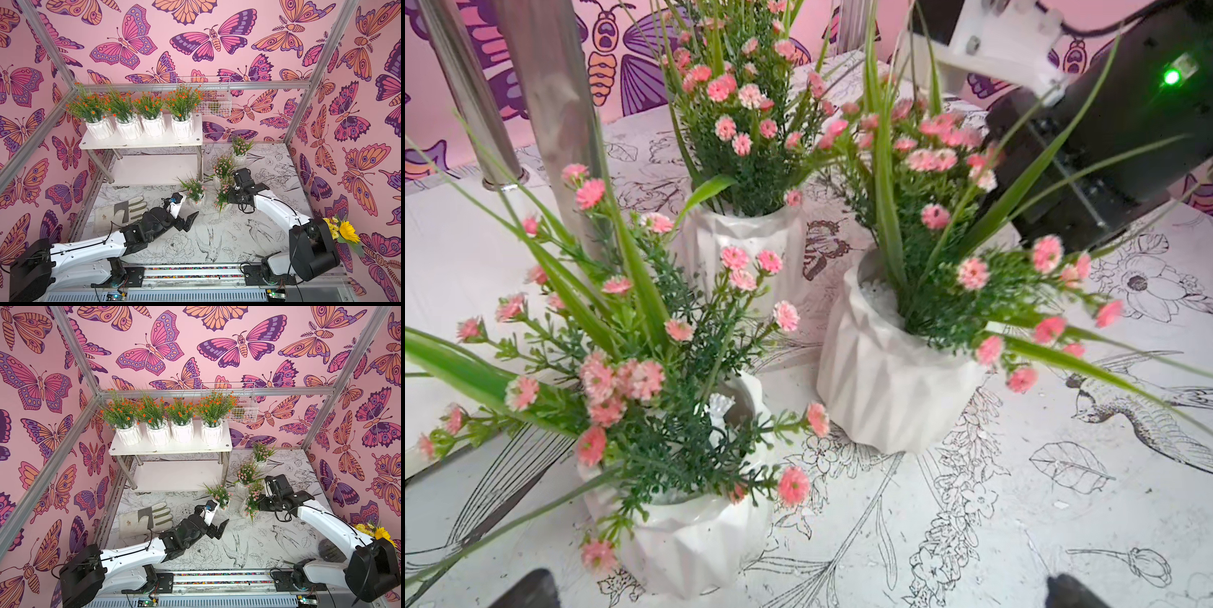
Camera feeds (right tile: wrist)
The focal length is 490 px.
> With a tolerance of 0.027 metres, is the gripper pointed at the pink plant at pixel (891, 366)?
no
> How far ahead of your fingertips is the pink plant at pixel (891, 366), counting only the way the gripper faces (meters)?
0.148
